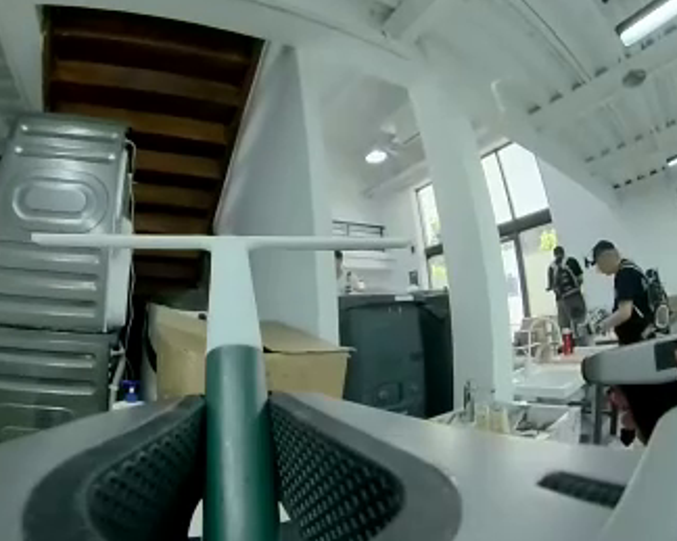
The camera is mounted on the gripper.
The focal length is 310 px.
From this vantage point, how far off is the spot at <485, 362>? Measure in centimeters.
160.5 centimeters
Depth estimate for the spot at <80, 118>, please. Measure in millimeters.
842 millimeters
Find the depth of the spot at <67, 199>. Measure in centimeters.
80.4 centimeters
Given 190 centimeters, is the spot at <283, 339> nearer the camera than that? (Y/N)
Y
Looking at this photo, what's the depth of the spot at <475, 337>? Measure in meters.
1.666 meters
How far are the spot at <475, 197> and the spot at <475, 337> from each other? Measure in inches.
28.4 inches
